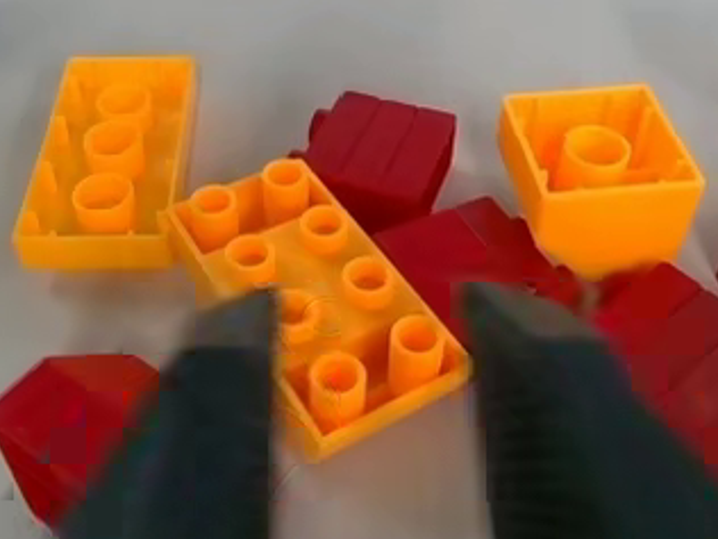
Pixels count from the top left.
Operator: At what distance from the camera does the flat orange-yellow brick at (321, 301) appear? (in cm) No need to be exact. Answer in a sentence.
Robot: Its depth is about 16 cm.
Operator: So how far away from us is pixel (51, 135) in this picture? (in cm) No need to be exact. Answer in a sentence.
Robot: I'd say 19 cm.
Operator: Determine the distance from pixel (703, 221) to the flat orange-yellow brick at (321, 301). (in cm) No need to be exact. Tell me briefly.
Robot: approx 10 cm
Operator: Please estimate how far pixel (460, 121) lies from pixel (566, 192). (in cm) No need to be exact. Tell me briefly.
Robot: Looks like 6 cm.
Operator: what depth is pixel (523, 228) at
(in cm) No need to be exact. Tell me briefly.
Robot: About 19 cm.
